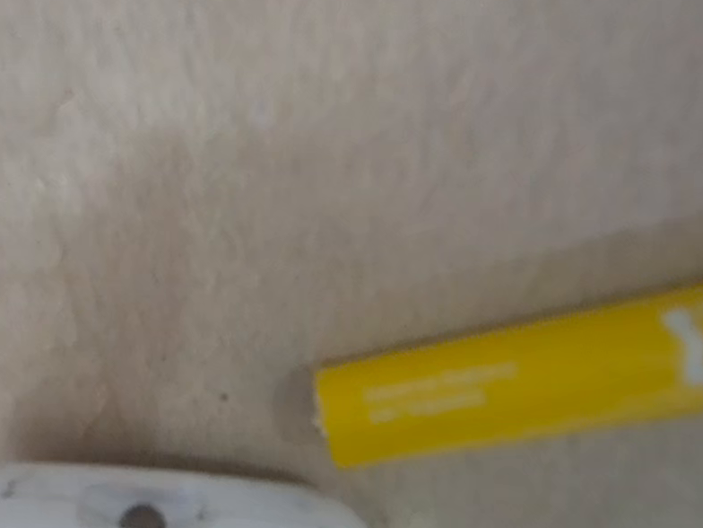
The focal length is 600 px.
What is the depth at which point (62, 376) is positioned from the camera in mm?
61

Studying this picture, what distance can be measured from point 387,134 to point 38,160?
0.032 metres

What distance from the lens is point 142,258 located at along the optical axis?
2.26 inches

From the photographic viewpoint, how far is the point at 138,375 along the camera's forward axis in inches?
2.44

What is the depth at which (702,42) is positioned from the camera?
0.056 m

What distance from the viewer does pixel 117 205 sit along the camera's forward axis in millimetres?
55

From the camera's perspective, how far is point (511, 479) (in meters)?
0.069

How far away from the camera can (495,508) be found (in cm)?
7.1

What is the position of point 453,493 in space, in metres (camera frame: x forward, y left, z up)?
(0.070, -0.010, -0.023)

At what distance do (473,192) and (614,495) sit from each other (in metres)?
0.034

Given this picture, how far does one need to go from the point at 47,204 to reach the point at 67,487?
0.030m

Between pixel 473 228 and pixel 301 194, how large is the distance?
0.59 inches

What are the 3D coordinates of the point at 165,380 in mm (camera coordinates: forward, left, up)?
(62, 20, -12)

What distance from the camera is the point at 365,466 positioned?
0.069 metres
